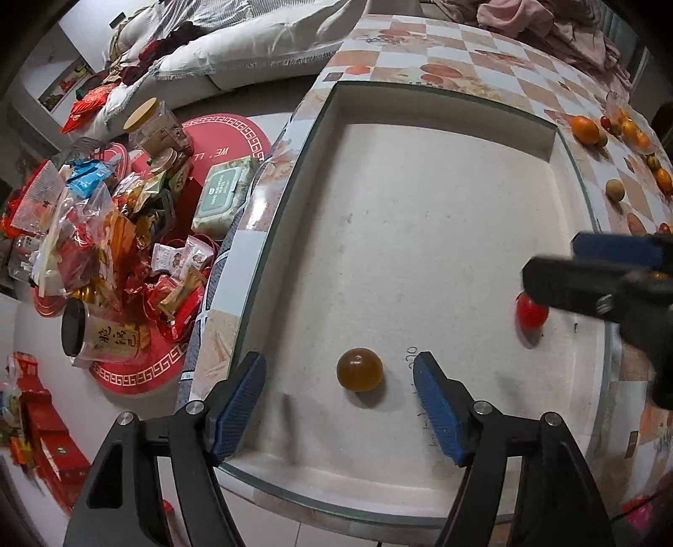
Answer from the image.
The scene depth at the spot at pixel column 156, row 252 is 14 inches.
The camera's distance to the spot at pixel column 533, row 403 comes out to 4 inches.
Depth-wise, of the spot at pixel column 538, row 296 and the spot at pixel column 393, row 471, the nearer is the spot at pixel column 538, row 296.
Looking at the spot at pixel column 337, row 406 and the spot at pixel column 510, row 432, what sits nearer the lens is the spot at pixel column 510, row 432.
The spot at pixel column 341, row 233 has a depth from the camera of 6 inches.
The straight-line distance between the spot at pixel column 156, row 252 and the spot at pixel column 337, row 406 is 16 inches.
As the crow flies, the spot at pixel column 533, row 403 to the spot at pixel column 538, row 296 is 3 inches.
